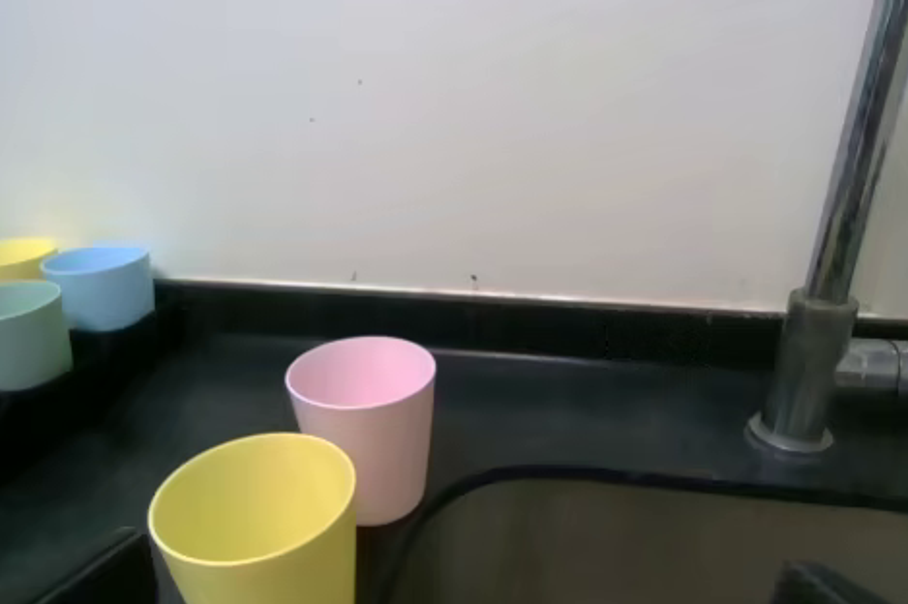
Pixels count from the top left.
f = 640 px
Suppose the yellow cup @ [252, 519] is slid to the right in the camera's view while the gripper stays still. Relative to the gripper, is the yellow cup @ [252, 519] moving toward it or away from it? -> toward it
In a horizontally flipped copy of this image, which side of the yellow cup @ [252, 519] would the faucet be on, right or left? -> left
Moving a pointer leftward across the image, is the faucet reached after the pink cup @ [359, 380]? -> no
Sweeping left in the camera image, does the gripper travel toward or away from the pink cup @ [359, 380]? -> toward
